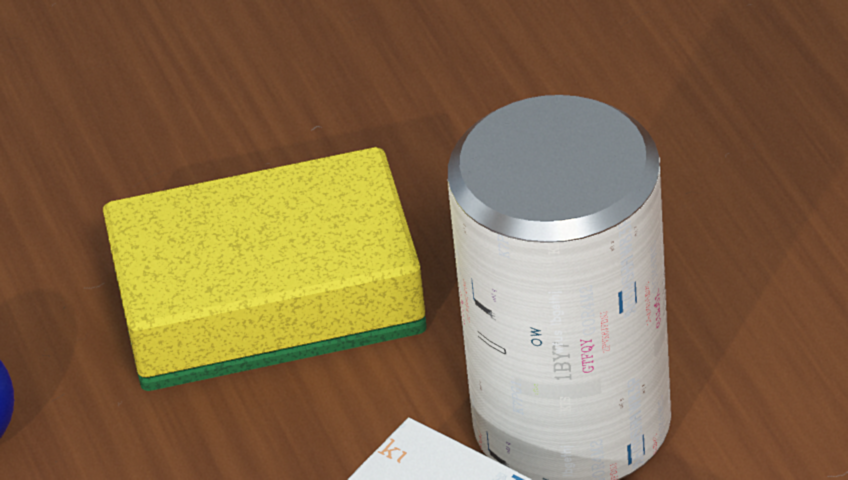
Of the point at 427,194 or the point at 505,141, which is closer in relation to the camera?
the point at 505,141

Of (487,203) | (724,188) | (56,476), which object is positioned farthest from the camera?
(724,188)

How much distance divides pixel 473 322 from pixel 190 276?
123mm

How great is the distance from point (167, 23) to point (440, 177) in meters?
0.142

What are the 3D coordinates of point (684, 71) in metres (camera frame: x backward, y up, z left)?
(-1.277, 0.062, -0.096)

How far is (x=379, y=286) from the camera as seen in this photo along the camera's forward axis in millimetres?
1169

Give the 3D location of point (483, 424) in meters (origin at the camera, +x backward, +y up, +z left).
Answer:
(-1.129, -0.060, -0.019)

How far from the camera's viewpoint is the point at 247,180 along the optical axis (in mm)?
1205

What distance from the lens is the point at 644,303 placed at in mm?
1084

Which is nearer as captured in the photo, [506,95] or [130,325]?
[130,325]

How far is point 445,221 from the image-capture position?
122.9cm

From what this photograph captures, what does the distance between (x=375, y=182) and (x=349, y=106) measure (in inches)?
3.34

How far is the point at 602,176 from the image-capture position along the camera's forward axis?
1061 millimetres

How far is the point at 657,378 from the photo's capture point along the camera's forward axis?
1.115 m

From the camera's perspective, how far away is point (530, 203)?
1055 mm

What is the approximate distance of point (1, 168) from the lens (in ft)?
4.162

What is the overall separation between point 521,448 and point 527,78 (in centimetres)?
20.6
